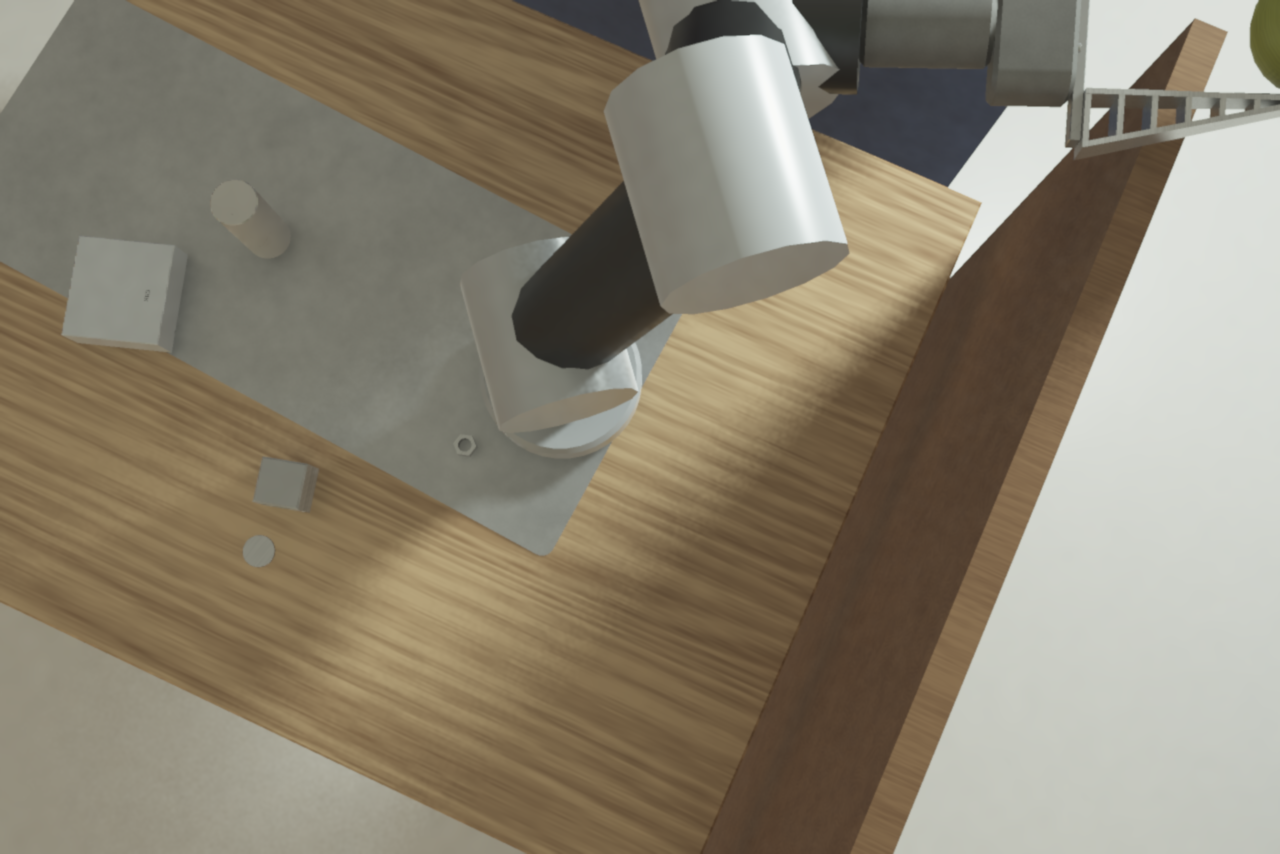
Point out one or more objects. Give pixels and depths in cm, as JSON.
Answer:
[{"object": "cylinder", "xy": [250, 218], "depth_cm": 90.0}, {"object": "cube", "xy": [285, 484], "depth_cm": 92.3}]

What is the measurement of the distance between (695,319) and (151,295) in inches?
16.99

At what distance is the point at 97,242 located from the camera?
37.65 inches

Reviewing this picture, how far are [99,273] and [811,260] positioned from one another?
63.0 centimetres

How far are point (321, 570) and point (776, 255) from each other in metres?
0.54

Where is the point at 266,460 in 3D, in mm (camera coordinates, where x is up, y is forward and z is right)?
(-26, 925, -287)

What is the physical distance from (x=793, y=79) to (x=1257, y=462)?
1557mm

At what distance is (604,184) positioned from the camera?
39.21 inches

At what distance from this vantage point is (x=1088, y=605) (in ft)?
5.97

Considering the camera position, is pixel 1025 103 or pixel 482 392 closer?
pixel 1025 103

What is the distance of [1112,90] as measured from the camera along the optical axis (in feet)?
2.06

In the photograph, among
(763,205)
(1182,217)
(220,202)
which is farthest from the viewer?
(1182,217)

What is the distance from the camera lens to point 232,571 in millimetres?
948

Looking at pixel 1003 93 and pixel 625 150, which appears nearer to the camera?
pixel 625 150

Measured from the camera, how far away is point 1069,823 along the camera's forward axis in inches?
69.79

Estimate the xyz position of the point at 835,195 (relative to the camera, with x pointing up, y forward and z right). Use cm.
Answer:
(19.1, 99.5, 16.1)

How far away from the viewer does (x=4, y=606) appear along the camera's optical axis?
181.8 cm

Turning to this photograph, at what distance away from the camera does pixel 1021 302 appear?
80.5 centimetres
